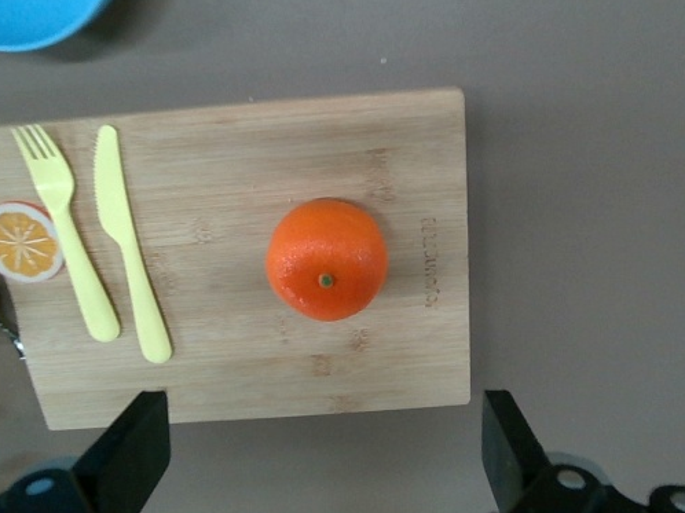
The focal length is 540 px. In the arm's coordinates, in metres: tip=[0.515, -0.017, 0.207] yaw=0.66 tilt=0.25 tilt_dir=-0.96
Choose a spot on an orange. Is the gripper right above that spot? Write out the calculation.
Orange: at (326, 250)
Where the gripper would land: (347, 206)
Error right in the image ≈ -0.011 m
Error up in the image ≈ -0.017 m
Image right, in the arm's axes = (cos(yaw), sin(yaw)) = (cos(0.66), sin(0.66)) = (0.790, 0.613)
Image up, in the arm's axes = (-sin(yaw), cos(yaw)) = (-0.613, 0.790)
Move = error right · image right + error up · image up = -0.011 · (0.790, 0.613) + (-0.017) · (-0.613, 0.790) = (0.002, -0.020) m
New position = tip + move = (0.515, -0.017) + (0.002, -0.020) = (0.517, -0.037) m
Distance to move = √(0.002² + (-0.020)²) = 0.02010 m
Lined up (within 0.02 m)? 0.02010 ≥ 0.02, so no
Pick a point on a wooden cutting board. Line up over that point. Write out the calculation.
Wooden cutting board: at (213, 173)
Where the gripper would land: (347, 206)
Error right in the image ≈ -0.088 m
Error up in the image ≈ 0.015 m
Image right, in the arm's axes = (cos(yaw), sin(yaw)) = (cos(0.66), sin(0.66)) = (0.790, 0.613)
Image up, in the arm's axes = (-sin(yaw), cos(yaw)) = (-0.613, 0.790)
Move = error right · image right + error up · image up = -0.088 · (0.790, 0.613) + 0.015 · (-0.613, 0.790) = (-0.079, -0.042) m
New position = tip + move = (0.515, -0.017) + (-0.079, -0.042) = (0.436, -0.059) m
Distance to move = √((-0.079)² + (-0.042)²) = 0.089 m
Already lined up (within 0.02 m)? 0.089 ≥ 0.02, so no
